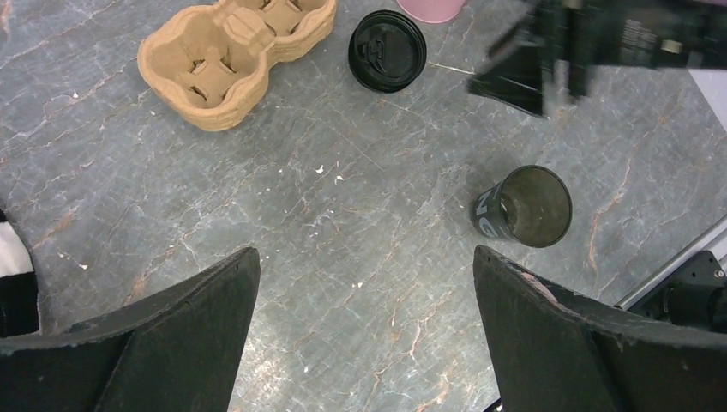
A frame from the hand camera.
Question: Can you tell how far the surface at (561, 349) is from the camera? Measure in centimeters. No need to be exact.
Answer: 8 centimeters

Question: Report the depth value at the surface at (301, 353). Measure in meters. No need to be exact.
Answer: 0.41 meters

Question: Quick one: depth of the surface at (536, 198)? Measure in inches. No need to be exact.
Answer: 17 inches

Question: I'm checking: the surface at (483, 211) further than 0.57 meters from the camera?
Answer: no

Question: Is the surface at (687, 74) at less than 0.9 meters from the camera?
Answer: yes

